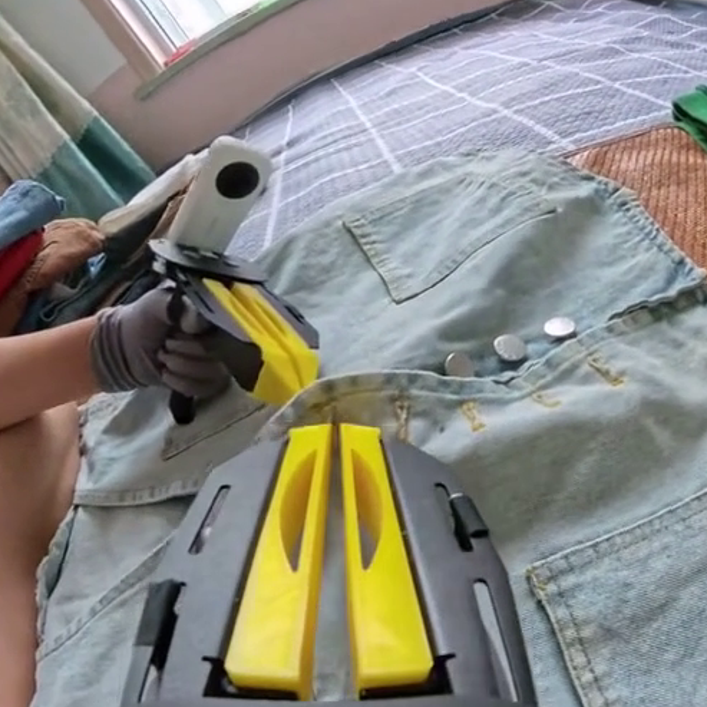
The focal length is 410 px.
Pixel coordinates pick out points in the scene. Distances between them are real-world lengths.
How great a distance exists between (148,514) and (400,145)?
0.798m

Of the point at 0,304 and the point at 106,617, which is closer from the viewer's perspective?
the point at 106,617

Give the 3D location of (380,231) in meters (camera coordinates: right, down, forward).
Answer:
(0.034, -0.155, 0.510)

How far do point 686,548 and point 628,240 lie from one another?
294mm

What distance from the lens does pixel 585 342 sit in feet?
0.915

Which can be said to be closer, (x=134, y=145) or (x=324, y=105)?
(x=324, y=105)

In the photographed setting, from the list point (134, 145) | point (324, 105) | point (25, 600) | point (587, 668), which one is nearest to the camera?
point (587, 668)

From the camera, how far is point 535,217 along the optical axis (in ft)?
1.296

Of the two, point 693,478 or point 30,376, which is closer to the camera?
point 693,478

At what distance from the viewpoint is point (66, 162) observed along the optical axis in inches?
70.37

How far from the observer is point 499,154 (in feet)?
1.691

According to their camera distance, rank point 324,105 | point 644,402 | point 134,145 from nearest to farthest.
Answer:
point 644,402 < point 324,105 < point 134,145

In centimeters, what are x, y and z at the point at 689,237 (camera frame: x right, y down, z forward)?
(32.9, -13.4, 32.1)

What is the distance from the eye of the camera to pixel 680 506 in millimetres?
183

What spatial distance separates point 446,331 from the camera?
34.1 centimetres

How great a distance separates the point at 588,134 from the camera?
538mm

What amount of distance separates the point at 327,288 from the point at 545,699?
0.434m

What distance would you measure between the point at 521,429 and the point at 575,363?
0.235 feet

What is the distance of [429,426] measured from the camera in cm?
26.3

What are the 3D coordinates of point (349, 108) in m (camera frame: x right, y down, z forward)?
(-0.014, -0.840, 1.282)

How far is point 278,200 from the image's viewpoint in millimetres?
858

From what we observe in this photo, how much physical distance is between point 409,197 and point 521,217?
6.99 inches

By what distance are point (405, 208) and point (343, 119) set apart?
2.833 feet
